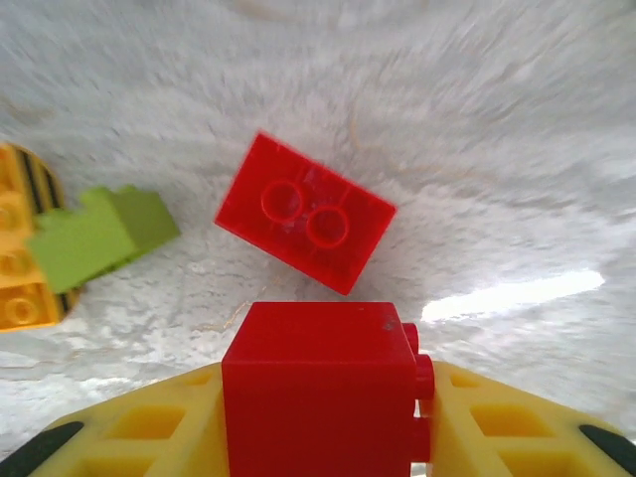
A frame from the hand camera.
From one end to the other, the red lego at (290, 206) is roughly 2 in.
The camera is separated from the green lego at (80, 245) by 5 in.
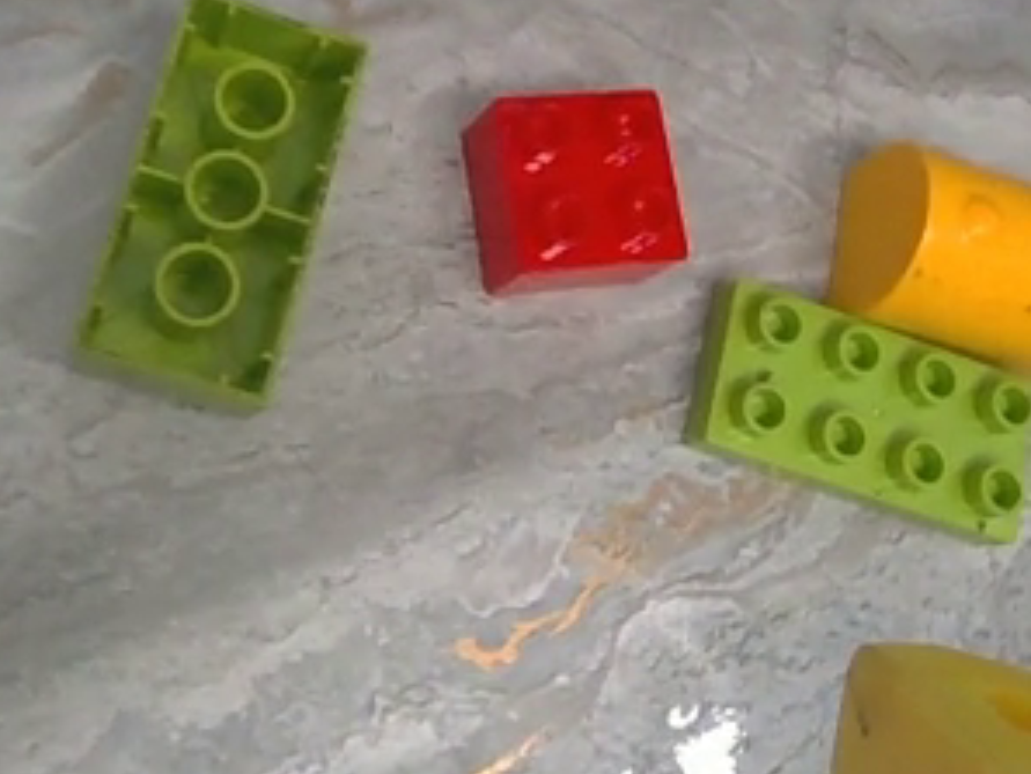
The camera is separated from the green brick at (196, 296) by 9 in.
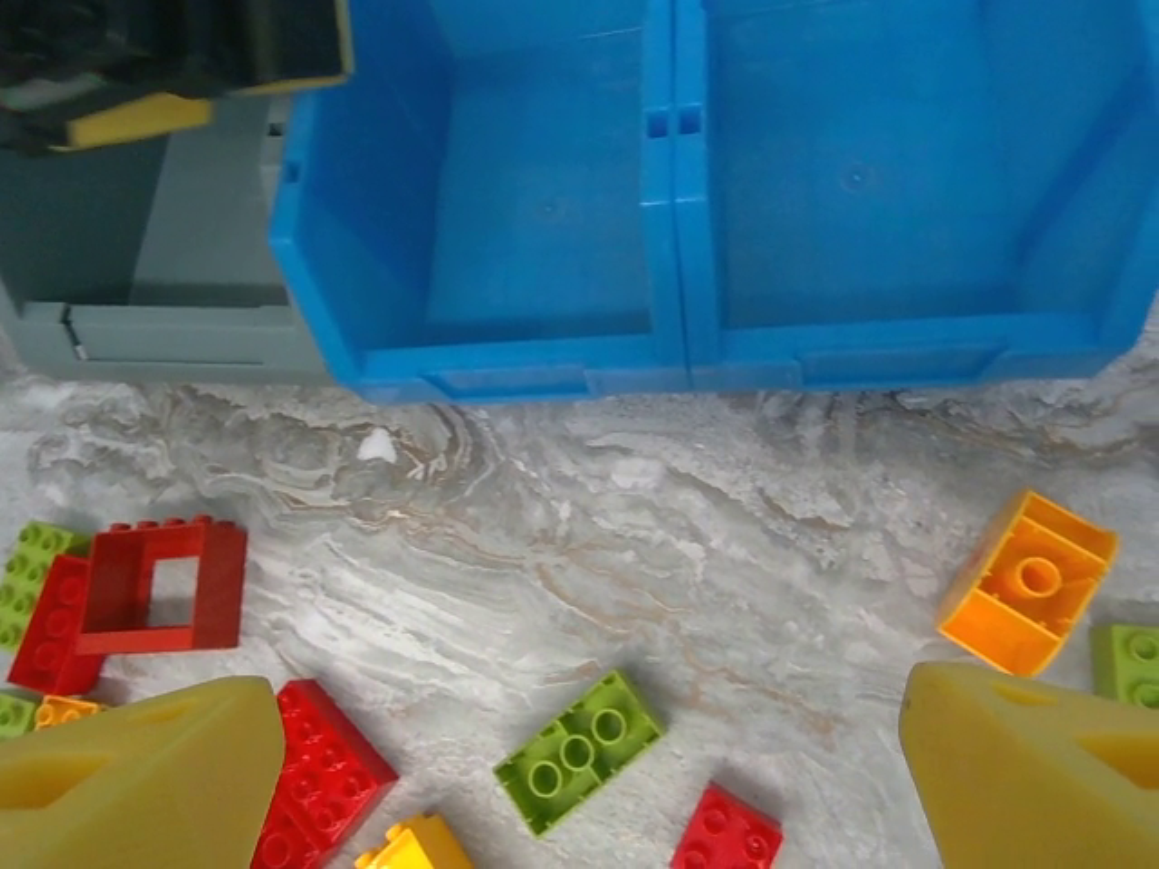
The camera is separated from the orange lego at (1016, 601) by 9 in.
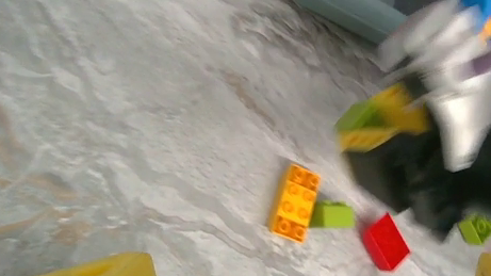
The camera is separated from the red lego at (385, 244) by 16 in.
